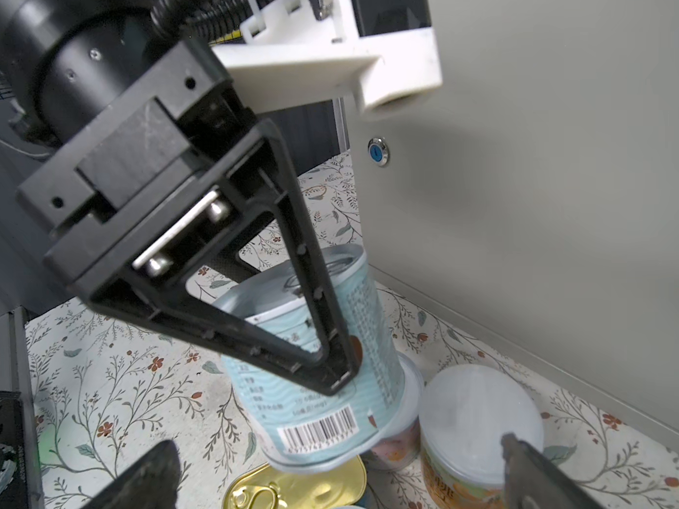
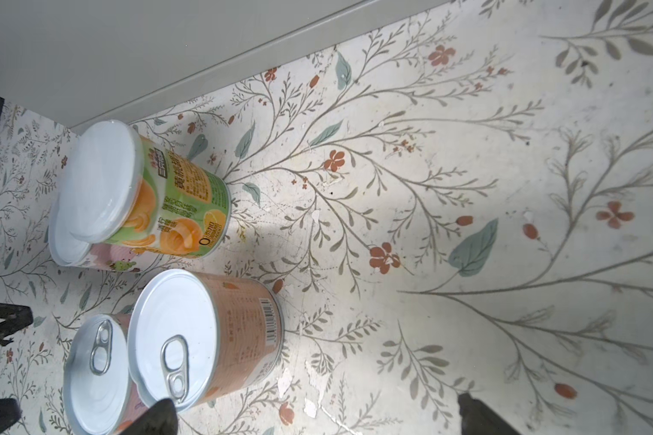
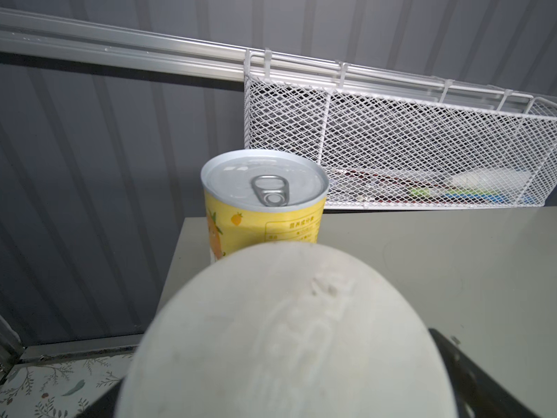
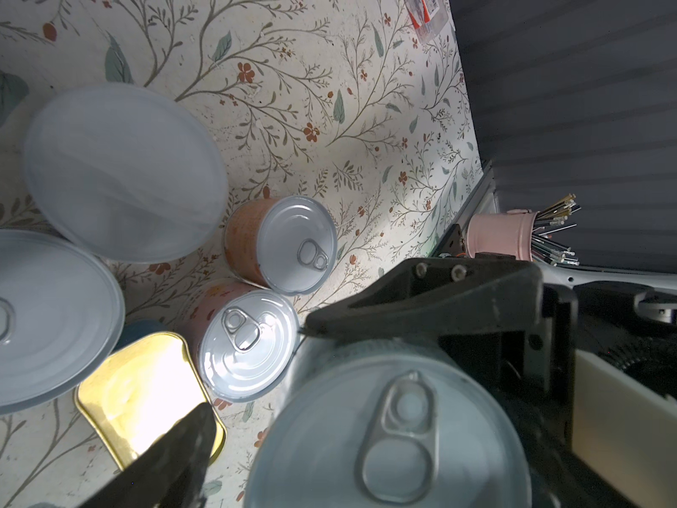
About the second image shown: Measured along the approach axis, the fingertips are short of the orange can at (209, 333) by 2.3 inches.
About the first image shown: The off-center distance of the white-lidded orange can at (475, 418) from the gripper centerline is 3.4 inches right.
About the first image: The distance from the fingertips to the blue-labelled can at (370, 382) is 1.3 inches.
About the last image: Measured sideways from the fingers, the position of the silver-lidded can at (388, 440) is 0.4 inches right.
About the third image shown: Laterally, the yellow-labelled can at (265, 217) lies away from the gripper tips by 0.7 inches left.
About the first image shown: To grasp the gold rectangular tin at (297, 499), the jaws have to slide left.
